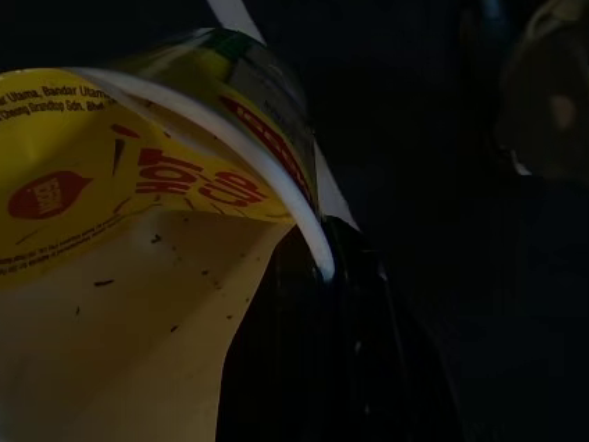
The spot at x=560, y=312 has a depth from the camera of 61.1 cm.
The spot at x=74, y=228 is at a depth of 13.1 cm.
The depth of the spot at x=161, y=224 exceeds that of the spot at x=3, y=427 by 5.8 cm.
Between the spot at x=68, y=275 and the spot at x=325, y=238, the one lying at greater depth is the spot at x=68, y=275.
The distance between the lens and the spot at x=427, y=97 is 54.7 cm.
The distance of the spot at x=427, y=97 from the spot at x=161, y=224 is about 44.0 cm.
